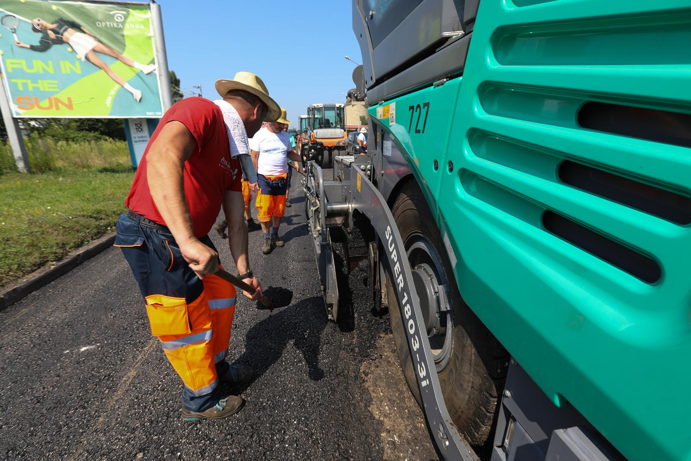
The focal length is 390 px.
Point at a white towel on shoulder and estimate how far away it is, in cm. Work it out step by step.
Location: (237, 139)
Edge pixels: (223, 99), (253, 182)
Span in pixels = √((253 - 223)² + (182 - 99)²) = 88 px
Physical span ≈ 42.4 cm
Depth = focal length × physical span / span in pixels = 390 × 42.4 / 88 = 187.9 cm
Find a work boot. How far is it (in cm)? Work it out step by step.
Location: (215, 409)
Edge pixels: (182, 418), (244, 402)
Span in pixels = √((244 - 182)² + (418 - 402)²) = 64 px
Physical span ≈ 30.3 cm
Depth = focal length × physical span / span in pixels = 390 × 30.3 / 64 = 184.6 cm
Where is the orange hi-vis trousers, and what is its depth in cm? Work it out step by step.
Location: (181, 308)
Edge pixels: (123, 214), (217, 402)
Span in pixels = √((217 - 123)² + (402 - 214)²) = 210 px
Physical span ≈ 90.5 cm
Depth = focal length × physical span / span in pixels = 390 × 90.5 / 210 = 168.1 cm
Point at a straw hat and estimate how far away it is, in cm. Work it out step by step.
Location: (251, 88)
Edge pixels: (220, 79), (284, 114)
Span in pixels = √((284 - 220)² + (114 - 79)²) = 73 px
Physical span ≈ 36.9 cm
Depth = focal length × physical span / span in pixels = 390 × 36.9 / 73 = 197.1 cm
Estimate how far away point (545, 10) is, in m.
0.876
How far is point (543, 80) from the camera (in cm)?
89.9
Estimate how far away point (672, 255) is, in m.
0.744
